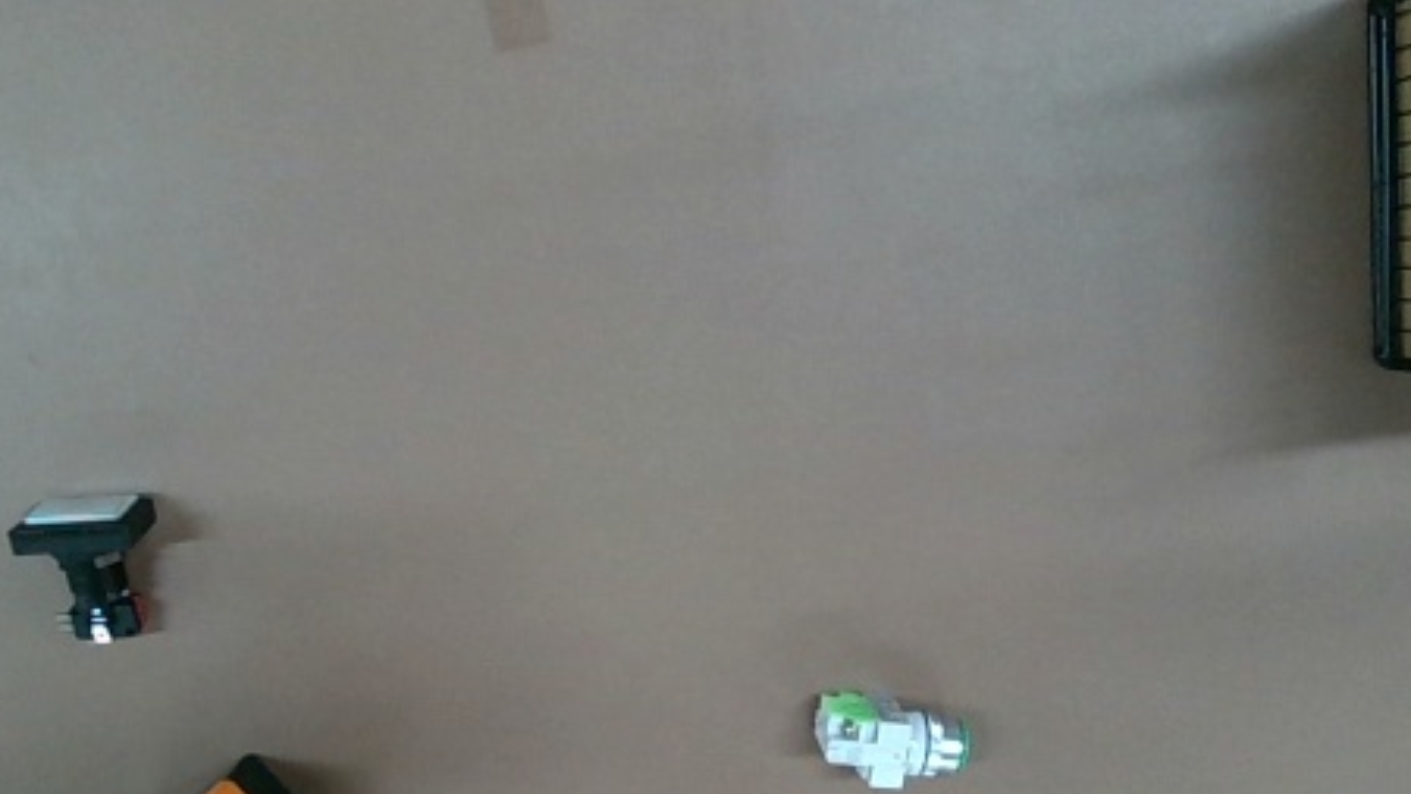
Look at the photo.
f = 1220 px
1. Measuring distance in pixels from the image's bottom edge, which of the green-tipped white switch or the white cap at (86,509) is farther?
the white cap
2. Exchanging the white cap at (86,509) with the green-tipped white switch, does the green-tipped white switch travel toward the image's left or right side?
left
3. Sweeping your eyes across this photo in one direction, from which side, right or left, should you start so that the white cap at (86,509) is seen before the green-tipped white switch?
left
